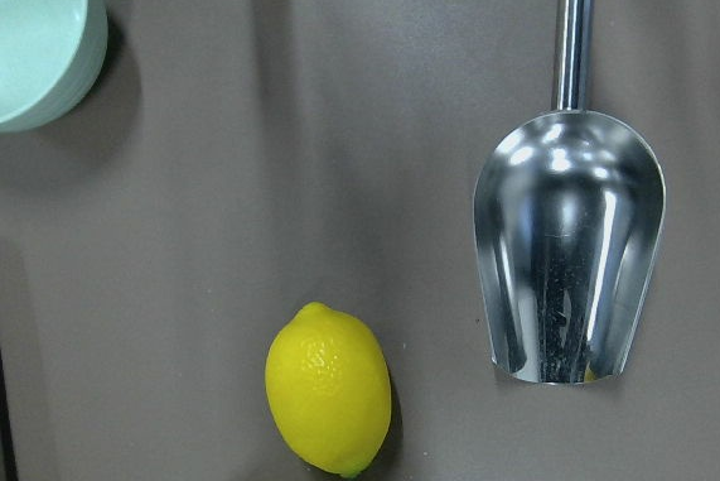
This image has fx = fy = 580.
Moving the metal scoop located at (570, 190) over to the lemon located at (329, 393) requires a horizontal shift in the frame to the left.
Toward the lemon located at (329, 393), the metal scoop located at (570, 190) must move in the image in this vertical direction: down.
